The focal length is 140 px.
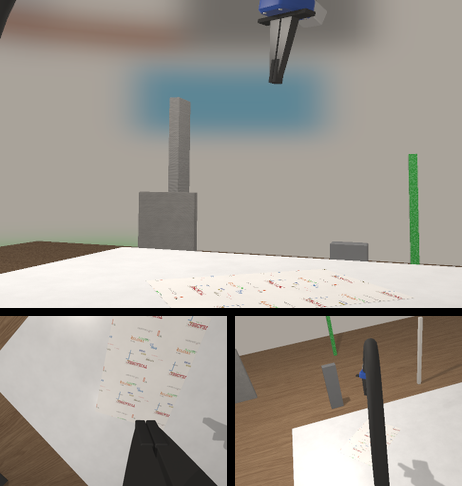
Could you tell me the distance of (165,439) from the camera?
0.08 m

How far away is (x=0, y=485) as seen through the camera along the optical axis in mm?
1669

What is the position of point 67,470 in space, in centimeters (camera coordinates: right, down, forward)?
(-46.7, 71.2, 148.3)

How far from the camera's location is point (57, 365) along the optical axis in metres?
0.41

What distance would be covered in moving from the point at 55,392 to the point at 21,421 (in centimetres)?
117.6

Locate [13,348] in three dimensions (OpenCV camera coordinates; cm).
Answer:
(-27.9, -14.9, 42.1)

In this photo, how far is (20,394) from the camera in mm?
473

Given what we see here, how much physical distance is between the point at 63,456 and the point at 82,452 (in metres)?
0.08

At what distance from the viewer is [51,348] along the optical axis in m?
0.40

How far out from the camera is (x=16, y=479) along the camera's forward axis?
170.9 centimetres

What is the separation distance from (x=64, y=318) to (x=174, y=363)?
11.58 inches

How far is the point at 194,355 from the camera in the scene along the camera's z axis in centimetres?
32.9

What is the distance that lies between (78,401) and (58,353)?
14.3cm

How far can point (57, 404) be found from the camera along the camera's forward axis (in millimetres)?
457

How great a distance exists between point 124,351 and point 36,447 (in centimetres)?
148.0

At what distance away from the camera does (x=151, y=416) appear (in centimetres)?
40.5

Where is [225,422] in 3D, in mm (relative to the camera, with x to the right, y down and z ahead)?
(300, 58, 366)
